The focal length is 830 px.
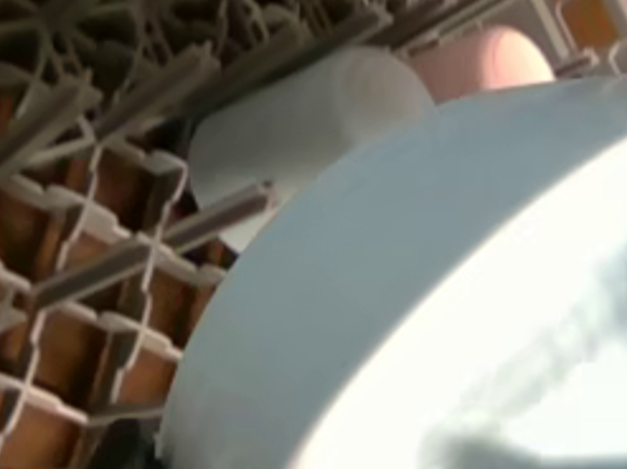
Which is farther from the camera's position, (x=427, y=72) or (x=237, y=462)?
(x=427, y=72)

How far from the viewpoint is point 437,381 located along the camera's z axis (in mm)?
131

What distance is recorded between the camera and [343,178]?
0.309 ft

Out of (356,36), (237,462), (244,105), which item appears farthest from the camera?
(356,36)

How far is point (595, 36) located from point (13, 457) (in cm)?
41.4

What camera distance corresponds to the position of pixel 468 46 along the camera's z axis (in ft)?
1.245

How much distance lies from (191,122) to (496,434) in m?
0.254

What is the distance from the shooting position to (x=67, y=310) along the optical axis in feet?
1.010

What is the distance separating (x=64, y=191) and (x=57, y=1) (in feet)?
0.263

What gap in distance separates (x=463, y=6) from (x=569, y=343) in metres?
0.371

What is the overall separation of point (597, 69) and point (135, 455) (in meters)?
0.496

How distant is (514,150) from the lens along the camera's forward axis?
79mm

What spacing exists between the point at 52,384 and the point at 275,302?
0.797ft

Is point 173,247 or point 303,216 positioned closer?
point 303,216

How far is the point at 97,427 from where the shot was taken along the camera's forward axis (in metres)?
0.302

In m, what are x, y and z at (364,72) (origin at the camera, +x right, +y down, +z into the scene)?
(0.018, -0.060, 0.309)

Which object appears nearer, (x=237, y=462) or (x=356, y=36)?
(x=237, y=462)

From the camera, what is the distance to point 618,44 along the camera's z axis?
1.677 ft

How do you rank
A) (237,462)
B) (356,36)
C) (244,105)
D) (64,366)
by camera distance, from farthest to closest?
(356,36) → (244,105) → (64,366) → (237,462)

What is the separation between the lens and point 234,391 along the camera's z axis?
0.080 meters

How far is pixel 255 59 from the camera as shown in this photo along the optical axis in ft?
1.092

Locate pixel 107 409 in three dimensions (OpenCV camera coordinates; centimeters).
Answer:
(-7.8, 6.6, 30.9)

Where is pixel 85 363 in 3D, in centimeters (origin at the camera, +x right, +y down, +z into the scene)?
(-8.9, 5.0, 31.5)
